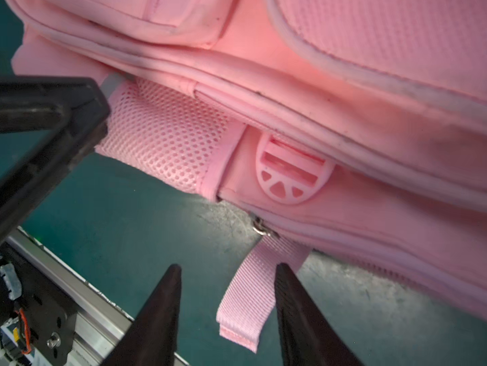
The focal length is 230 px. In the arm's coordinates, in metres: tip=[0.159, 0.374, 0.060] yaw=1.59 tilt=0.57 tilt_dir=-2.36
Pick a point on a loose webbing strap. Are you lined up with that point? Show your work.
Loose webbing strap: pixel (254, 297)
Going straight down, the gripper lands at: (256, 252)
Gap right in the picture ≈ 0.001 m
Gap up in the picture ≈ -0.020 m
Picture right, in the arm's axes = (cos(yaw), sin(yaw)) = (cos(1.59), sin(1.59)) = (-0.019, 1.000)
Picture up, in the arm's axes = (-sin(yaw), cos(yaw)) = (-1.000, -0.019)
Move = gap right * picture right + gap up * picture up = 0.001 * (-0.019, 1.000) + (-0.020) * (-1.000, -0.019) = (0.020, 0.001) m
Goal = tip + move = (0.159, 0.374) + (0.020, 0.001) = (0.179, 0.375) m
Length of the move = sqrt(0.020^2 + 0.001^2) = 0.02002 m
Lined up (within 0.02 m)? 0.02002 >= 0.02, so no
